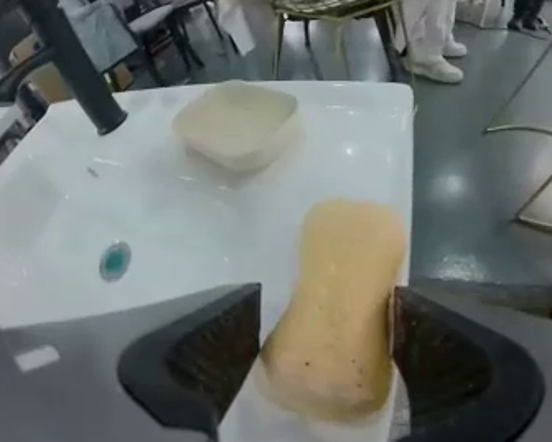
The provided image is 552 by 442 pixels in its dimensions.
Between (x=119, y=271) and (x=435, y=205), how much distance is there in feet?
2.383

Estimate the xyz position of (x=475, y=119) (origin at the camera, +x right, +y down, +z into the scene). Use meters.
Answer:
(0.740, -0.354, 0.683)

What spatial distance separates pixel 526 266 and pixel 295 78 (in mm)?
1194

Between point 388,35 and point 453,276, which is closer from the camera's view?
point 453,276

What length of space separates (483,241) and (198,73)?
5.551 feet

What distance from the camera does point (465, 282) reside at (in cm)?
50.3

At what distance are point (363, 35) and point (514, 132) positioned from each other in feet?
3.471

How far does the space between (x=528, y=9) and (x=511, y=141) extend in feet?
4.689

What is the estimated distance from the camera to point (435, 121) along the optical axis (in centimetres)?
73.6

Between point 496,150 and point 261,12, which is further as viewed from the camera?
point 261,12

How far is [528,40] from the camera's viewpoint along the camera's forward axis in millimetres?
781

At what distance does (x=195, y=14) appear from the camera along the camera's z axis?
2401 mm

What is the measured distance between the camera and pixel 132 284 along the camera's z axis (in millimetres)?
311

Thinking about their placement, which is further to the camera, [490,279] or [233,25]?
[233,25]

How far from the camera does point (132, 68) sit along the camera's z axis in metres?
1.761

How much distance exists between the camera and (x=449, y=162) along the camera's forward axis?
65.1cm

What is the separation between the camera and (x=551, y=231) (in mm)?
449

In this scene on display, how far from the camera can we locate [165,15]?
0.952 m

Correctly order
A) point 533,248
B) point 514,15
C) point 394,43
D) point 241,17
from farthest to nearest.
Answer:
point 514,15 > point 241,17 > point 394,43 > point 533,248

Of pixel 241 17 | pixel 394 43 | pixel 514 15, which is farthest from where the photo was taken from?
pixel 514 15

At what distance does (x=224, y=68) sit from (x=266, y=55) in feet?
0.875

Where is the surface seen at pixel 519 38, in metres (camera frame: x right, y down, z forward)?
(1.519, -1.094, 0.809)

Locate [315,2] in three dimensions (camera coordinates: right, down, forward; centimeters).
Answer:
(6.4, -44.9, 38.6)
